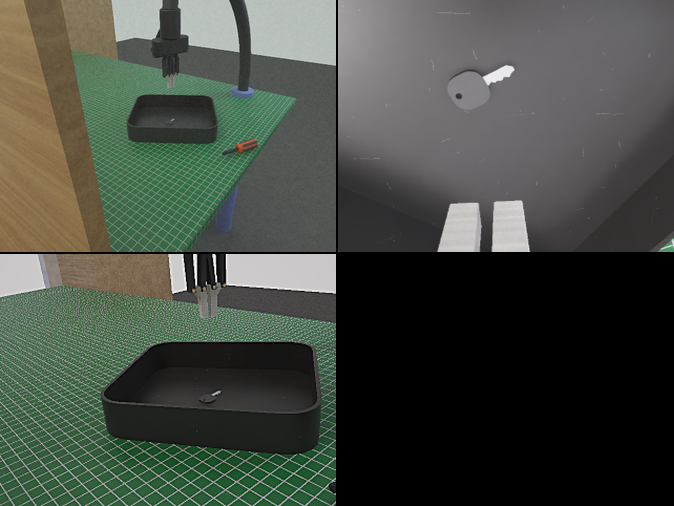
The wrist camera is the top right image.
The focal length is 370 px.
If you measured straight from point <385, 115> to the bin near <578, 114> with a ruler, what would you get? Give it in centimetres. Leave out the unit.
12.3
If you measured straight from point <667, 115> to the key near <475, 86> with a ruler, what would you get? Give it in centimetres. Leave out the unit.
12.8
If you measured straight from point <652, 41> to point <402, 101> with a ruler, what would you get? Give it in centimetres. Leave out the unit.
15.5
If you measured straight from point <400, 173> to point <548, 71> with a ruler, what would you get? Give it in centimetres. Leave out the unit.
12.3
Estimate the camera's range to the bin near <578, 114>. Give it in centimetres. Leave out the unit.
24.1
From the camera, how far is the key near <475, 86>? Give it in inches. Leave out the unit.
8.9
